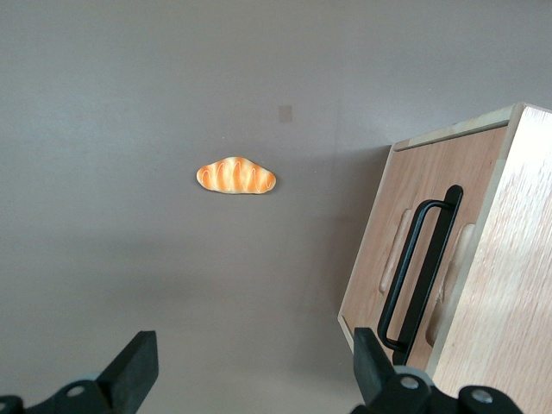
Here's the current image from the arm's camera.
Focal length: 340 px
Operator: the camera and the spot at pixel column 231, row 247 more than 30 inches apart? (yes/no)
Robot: no
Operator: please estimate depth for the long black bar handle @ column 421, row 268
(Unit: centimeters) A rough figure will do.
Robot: 37 centimeters
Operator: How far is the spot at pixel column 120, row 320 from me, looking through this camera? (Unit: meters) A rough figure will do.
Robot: 0.62 meters
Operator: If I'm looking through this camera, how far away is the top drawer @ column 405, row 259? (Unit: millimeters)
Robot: 352 millimeters
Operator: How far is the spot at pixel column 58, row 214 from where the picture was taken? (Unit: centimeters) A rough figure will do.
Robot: 60 centimeters
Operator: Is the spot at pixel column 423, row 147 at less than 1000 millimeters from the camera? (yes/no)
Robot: yes
